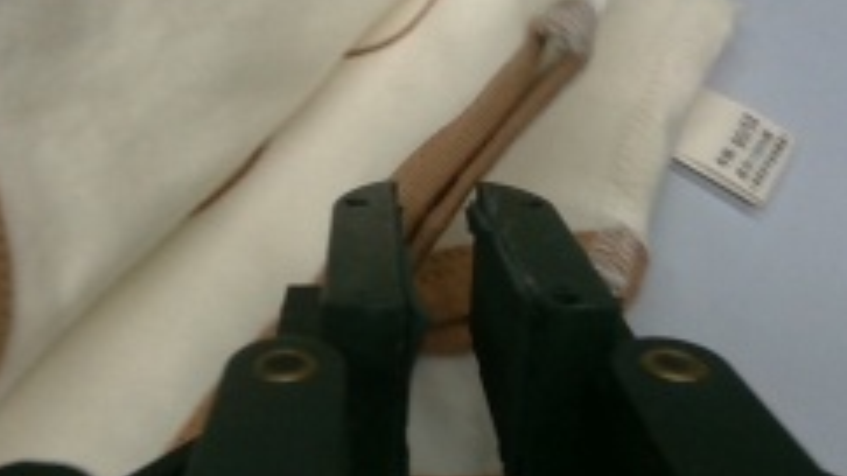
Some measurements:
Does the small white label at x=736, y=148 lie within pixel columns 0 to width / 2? no
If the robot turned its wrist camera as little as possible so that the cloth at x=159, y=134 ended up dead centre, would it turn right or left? left
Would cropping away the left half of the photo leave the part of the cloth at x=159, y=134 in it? no
